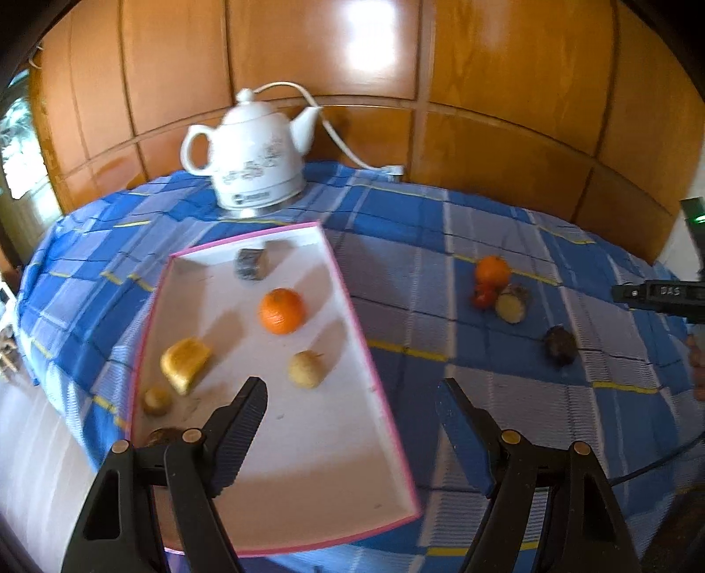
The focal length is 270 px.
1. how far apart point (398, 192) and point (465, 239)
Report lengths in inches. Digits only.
6.1
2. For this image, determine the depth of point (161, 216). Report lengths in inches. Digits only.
14.9
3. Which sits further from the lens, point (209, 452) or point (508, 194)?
point (508, 194)
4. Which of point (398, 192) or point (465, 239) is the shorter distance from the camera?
point (465, 239)
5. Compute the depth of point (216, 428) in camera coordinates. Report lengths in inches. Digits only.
2.9
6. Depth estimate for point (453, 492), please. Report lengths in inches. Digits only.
5.7
